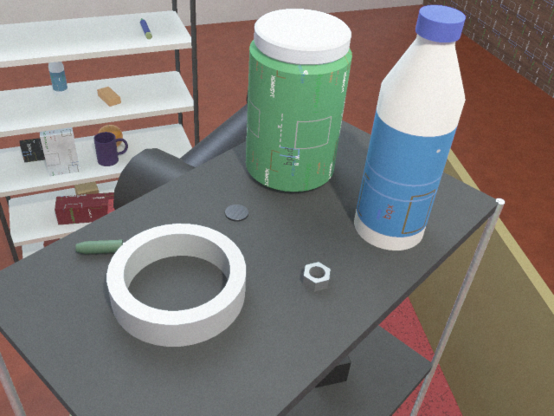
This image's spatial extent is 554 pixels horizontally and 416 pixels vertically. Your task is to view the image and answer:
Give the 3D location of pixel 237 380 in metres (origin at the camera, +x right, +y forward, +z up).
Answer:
(-0.026, 0.378, -0.113)

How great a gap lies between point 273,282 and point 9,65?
1387 millimetres

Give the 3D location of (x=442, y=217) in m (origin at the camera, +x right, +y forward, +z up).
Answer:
(0.148, 0.517, -0.009)

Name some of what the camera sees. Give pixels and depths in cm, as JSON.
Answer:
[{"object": "coin", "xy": [236, 212], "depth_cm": 50.2}, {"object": "plug", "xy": [99, 246], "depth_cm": 45.1}, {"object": "jar", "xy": [296, 98], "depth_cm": 46.1}]

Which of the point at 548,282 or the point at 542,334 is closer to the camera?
the point at 542,334

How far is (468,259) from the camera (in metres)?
1.057

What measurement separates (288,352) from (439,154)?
0.586ft

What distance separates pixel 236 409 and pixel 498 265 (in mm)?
716

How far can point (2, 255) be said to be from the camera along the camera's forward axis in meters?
2.182

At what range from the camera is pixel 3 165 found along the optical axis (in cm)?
188.2

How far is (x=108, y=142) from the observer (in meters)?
1.862

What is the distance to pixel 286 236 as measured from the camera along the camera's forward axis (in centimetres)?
48.6

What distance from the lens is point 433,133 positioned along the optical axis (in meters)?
0.408

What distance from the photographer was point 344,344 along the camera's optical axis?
0.406m

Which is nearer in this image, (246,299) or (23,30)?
(246,299)

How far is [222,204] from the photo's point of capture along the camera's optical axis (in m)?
0.512

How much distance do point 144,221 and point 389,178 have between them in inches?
8.11

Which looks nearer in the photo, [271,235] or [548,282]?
[271,235]
